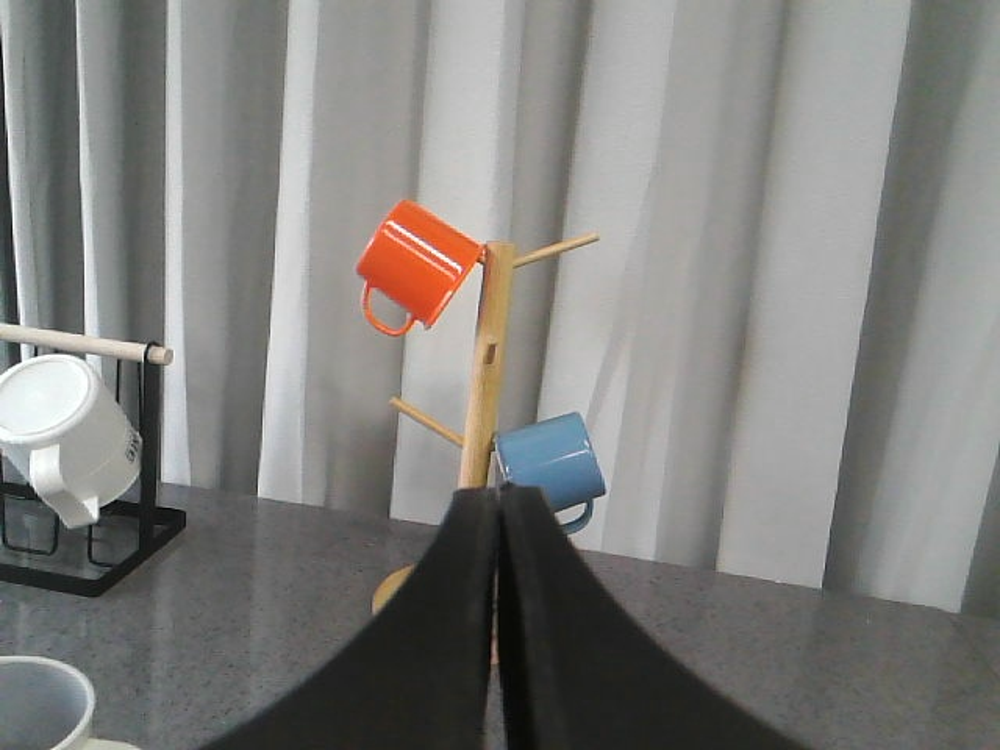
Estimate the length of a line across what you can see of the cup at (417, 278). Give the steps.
True size ~ 6.7 cm
Edge pixels: (367, 245), (448, 299)
Size in pixels = sqrt((448 - 367)**2 + (299 - 245)**2) = 97 px
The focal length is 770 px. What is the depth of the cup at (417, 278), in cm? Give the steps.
Depth = focal length * true size / size in pixels = 770 * 6.7 / 97 = 53.2 cm
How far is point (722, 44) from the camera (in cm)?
62.5
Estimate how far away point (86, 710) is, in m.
0.33
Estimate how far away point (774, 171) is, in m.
0.65
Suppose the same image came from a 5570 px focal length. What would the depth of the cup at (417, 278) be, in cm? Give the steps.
Depth = focal length * true size / size in pixels = 5570 * 6.7 / 97 = 384.7 cm
